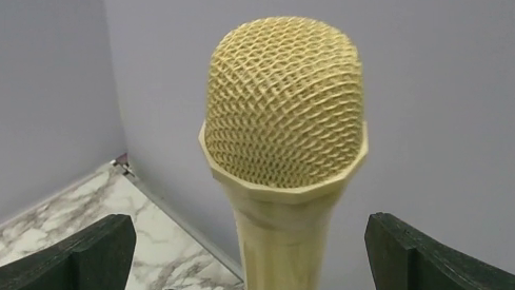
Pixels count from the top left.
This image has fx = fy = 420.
<question>Please say distance from gripper finger tip until the cream microphone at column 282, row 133. I need it in mm. Just the number.</question>
<answer>56</answer>
